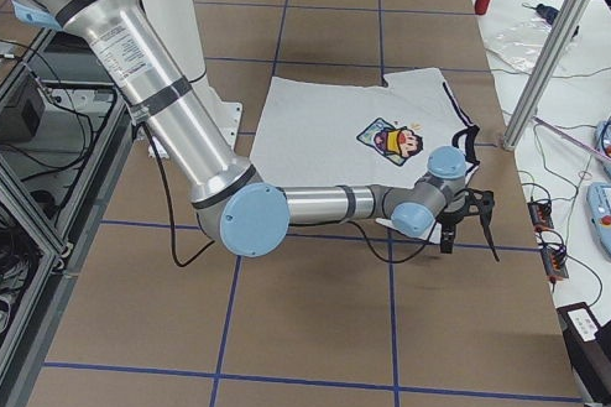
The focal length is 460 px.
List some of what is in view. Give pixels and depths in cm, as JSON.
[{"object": "metal reacher grabber tool", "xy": [590, 149], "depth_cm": 155.8}, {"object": "aluminium frame post", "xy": [558, 46], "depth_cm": 114.0}, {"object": "clear plastic bag", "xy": [521, 43], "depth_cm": 197.1}, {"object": "orange grey usb hub", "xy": [541, 214], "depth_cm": 137.9}]
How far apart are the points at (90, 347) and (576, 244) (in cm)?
136.1
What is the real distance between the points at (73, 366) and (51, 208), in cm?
141.0
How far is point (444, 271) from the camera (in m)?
1.185
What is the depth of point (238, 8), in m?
1.939
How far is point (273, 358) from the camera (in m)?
1.048
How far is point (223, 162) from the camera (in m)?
0.678
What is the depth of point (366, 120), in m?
1.516
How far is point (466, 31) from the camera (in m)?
1.849
